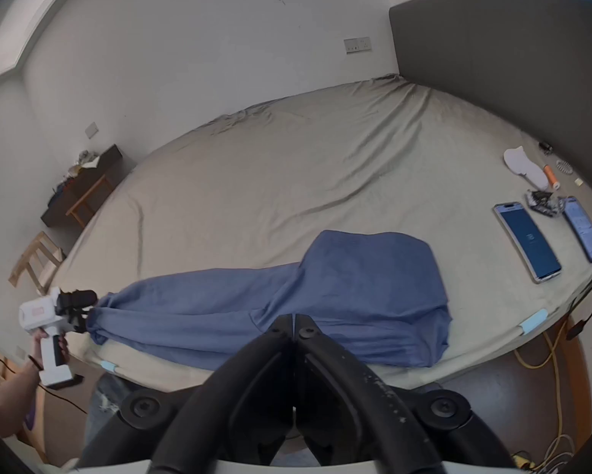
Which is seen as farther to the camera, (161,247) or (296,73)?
(296,73)

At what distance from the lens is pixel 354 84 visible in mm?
1065

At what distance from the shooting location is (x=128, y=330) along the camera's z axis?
0.864 feet

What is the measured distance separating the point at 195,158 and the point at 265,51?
2.813 feet

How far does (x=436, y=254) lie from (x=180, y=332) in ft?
1.186

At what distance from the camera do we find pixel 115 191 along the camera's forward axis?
3.386ft

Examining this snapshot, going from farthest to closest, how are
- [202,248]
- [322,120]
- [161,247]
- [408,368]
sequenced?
[322,120] > [161,247] > [202,248] > [408,368]

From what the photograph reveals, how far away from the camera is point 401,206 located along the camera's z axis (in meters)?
0.337

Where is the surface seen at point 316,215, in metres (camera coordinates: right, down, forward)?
(0.037, -0.038, 0.379)

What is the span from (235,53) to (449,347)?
5.233 ft

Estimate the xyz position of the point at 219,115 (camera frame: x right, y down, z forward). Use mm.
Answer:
(-536, -842, 1288)

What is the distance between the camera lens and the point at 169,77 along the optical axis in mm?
1030

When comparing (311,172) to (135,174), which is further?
(135,174)

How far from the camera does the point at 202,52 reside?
3.111ft

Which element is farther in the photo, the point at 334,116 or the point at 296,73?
the point at 296,73

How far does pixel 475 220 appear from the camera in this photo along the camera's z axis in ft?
0.883

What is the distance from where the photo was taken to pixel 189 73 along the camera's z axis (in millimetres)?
1042

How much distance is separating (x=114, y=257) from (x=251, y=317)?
56.1 cm

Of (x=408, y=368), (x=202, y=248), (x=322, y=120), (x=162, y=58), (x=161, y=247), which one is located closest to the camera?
(x=408, y=368)

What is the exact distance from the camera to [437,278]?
20.6 centimetres

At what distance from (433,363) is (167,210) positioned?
2.256 ft

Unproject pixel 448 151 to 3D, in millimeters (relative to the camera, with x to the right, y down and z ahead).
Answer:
(365, -199, 404)

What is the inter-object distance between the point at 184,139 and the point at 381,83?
1288 millimetres
